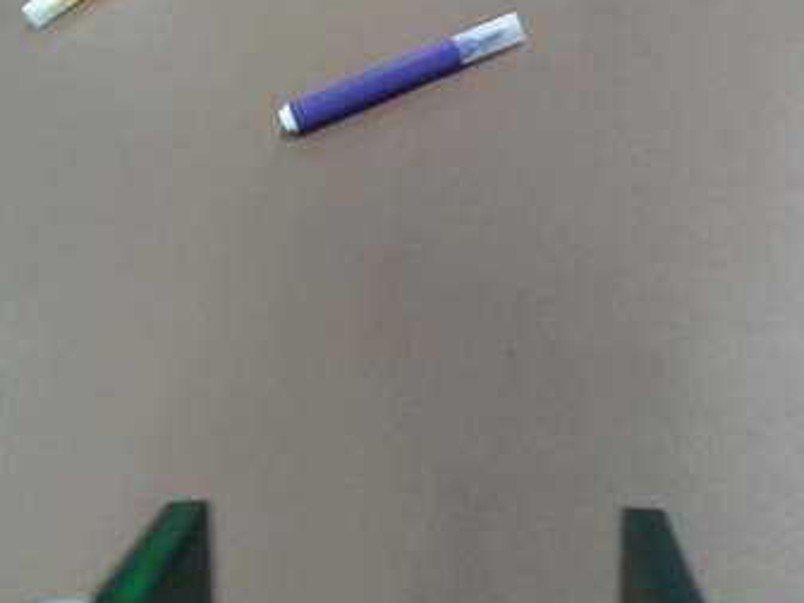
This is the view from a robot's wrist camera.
Prompt: left/right + up/down from the gripper's centerline to the purple marker at pixel [348, 96]
A) right: 5.5 cm; up: 8.1 cm
B) left: 5.5 cm; up: 8.1 cm
C) right: 5.5 cm; down: 8.1 cm
D) left: 5.5 cm; down: 8.1 cm
Response: B

Prompt: By how much should the gripper move forward to bring its tips level with the purple marker at pixel [348, 96]?
A) 31.7 cm
B) 15.4 cm
C) 7.5 cm
D) 3.7 cm
Response: A

